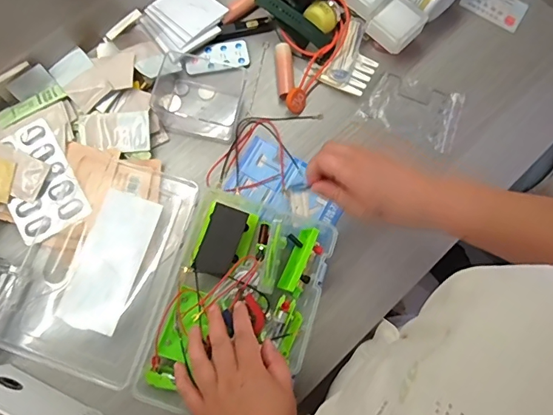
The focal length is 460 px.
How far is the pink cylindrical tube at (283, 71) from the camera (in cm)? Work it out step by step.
Endpoints: (281, 42), (284, 100)
True size ~ 7.6 cm
Size in pixels = sqrt((284 - 281)**2 + (100 - 42)**2) = 58 px
Depth = focal length * true size / size in pixels = 460 * 7.6 / 58 = 60.3 cm
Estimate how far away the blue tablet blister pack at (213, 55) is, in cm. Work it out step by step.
Endpoints: (184, 63), (248, 52)
True size ~ 8.6 cm
Size in pixels = sqrt((248 - 184)**2 + (63 - 52)**2) = 65 px
Depth = focal length * true size / size in pixels = 460 * 8.6 / 65 = 60.9 cm
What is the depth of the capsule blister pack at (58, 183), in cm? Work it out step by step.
Endpoints: (12, 133), (60, 232)
True size ~ 12.9 cm
Size in pixels = sqrt((60 - 12)**2 + (232 - 133)**2) = 110 px
Depth = focal length * true size / size in pixels = 460 * 12.9 / 110 = 53.9 cm
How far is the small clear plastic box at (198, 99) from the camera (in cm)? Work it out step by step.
Endpoints: (151, 91), (241, 109)
True size ~ 11.6 cm
Size in pixels = sqrt((241 - 151)**2 + (109 - 91)**2) = 92 px
Depth = focal length * true size / size in pixels = 460 * 11.6 / 92 = 58.0 cm
